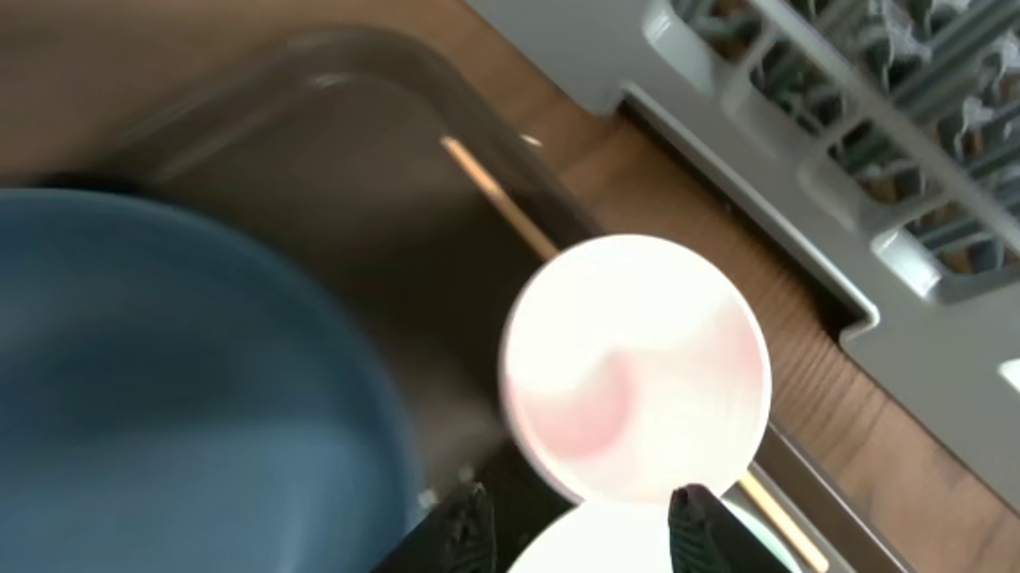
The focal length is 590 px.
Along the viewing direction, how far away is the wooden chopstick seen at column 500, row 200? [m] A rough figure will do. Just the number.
0.24
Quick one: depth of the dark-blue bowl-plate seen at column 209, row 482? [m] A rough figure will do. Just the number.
0.20
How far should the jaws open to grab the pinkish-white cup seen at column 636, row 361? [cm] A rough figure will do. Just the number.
8
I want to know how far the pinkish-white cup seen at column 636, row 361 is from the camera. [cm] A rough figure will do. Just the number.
16
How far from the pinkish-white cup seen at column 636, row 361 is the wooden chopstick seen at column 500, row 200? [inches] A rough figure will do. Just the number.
4
